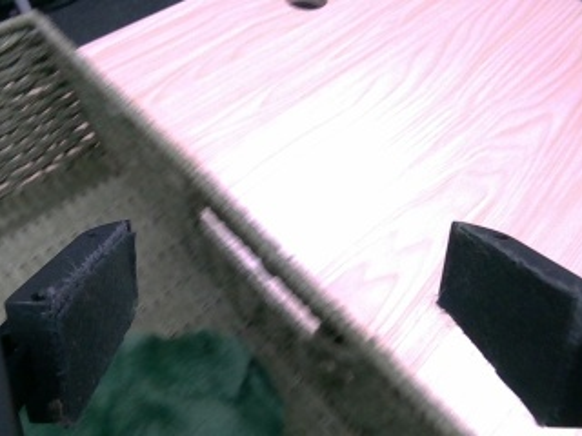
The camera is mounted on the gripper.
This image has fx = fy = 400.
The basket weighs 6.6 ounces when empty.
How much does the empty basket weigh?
The empty basket weighs 6.6 ounces.
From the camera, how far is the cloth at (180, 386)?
168 mm
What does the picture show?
A gripper's two dark fingers are over a woven-textured basket holding a soft green item, beside a pinkish wood-grain surface.
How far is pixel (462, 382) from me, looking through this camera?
250 mm
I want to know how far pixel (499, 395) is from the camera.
249 mm
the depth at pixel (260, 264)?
156 mm
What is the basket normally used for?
Holding and storing items
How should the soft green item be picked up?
Pinch a fold and lift
